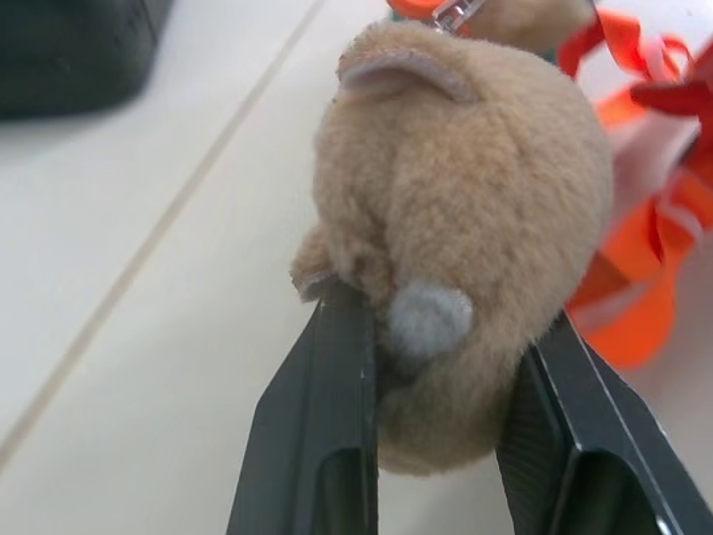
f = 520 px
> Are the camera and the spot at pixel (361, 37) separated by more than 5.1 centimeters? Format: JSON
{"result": true}
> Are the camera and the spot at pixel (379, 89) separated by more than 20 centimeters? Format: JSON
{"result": false}
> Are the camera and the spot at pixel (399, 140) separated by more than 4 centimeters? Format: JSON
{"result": true}
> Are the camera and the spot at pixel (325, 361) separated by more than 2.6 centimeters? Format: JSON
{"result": true}
